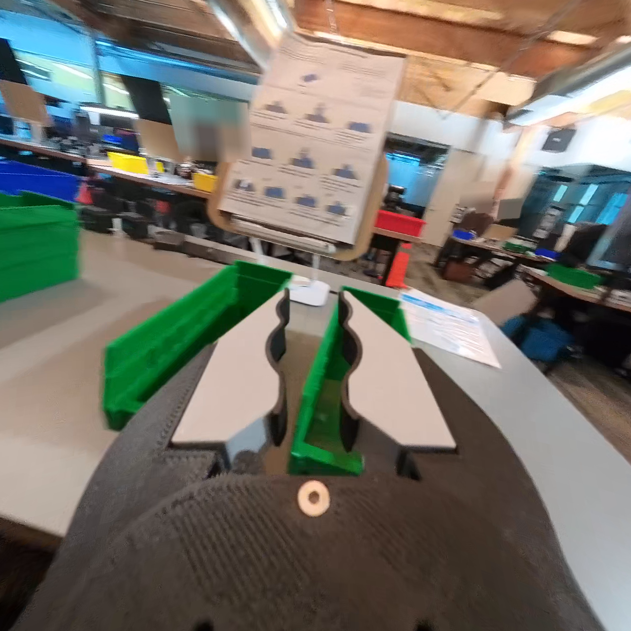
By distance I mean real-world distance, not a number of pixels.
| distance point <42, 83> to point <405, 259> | 728 cm |
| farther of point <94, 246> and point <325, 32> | point <325, 32> |
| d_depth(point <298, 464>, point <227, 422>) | 15 cm |
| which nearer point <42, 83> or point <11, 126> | point <11, 126> |
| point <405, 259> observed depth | 330 cm |
